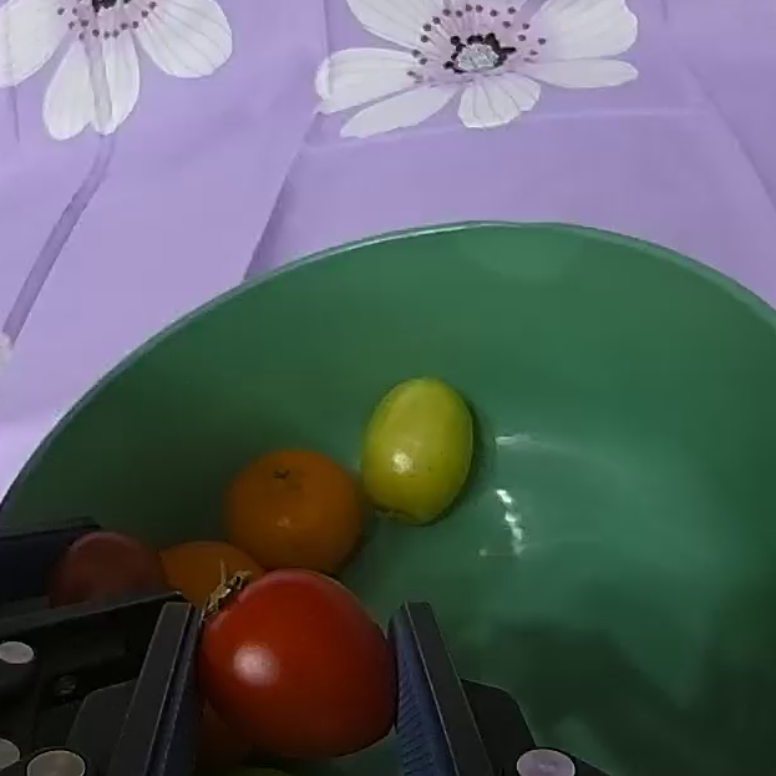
Q1. Am I right that the yellow-green fruit at [422, 424] is wider than 7.5 cm?
A. No
B. Yes
A1. A. No

Q2. The red tomato at [290, 660]: how wide?
A. 1.3 cm
B. 2.8 cm
A2. B. 2.8 cm

Q3. Which sits closer to the camera, the red tomato at [290, 660] or the yellow-green fruit at [422, 424], in this frame?
A. the red tomato
B. the yellow-green fruit
A3. A. the red tomato

Q4. Can you measure the green bowl at [664, 548] to the red tomato at [290, 660]?
A. 14.2 cm
B. 6.7 cm
A4. A. 14.2 cm

Q5. the depth at the green bowl?
A. 4.1 cm
B. 11.7 cm
C. 6.9 cm
D. 19.9 cm
A5. D. 19.9 cm

